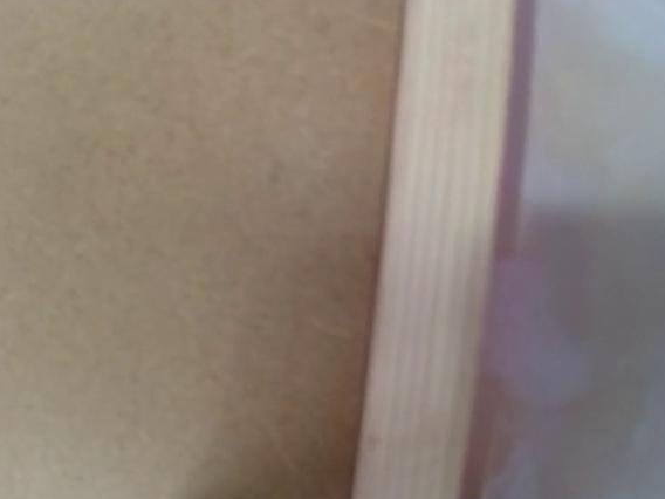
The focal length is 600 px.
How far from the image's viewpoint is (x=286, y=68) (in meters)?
0.094

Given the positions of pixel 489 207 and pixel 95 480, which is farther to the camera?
pixel 95 480

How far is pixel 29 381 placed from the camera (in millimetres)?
105

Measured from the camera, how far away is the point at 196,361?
0.098 m

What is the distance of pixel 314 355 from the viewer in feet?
0.307

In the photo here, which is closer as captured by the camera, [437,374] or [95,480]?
[437,374]

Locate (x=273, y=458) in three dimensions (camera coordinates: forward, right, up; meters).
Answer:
(0.095, -0.010, -0.034)

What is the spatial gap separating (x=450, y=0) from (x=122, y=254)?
0.067 m

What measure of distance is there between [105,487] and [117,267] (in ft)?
0.136

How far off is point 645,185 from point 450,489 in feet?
0.177

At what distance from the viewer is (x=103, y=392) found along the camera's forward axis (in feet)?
0.335

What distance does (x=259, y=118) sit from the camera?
0.095 meters

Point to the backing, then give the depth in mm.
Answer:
(160, 237), 99 mm

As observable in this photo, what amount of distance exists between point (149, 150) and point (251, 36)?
1.01 inches

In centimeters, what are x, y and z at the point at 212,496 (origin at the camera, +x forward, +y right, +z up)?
(9.7, -2.1, -4.2)

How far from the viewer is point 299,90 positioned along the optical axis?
9.3 cm

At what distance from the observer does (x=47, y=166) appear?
0.103 metres
